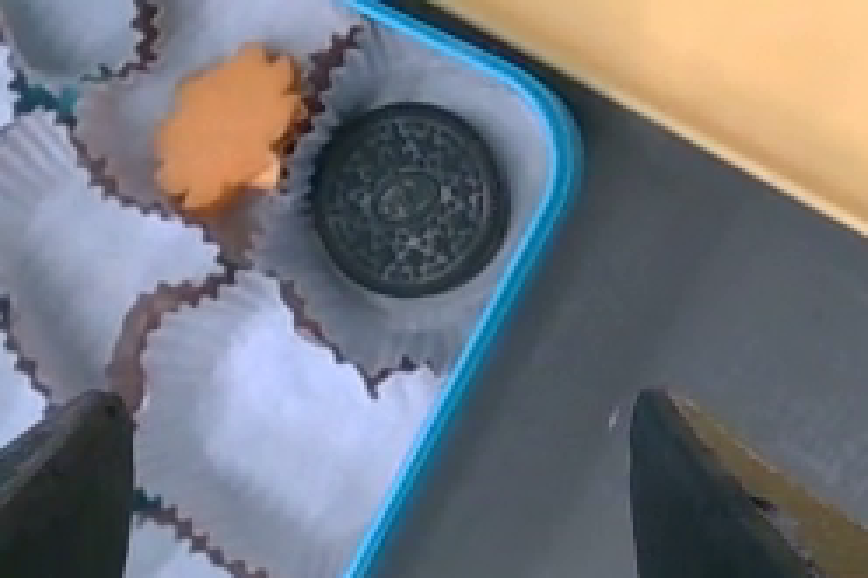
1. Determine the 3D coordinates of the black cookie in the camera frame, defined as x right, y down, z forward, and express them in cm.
(-0.1, -1.1, 32.5)
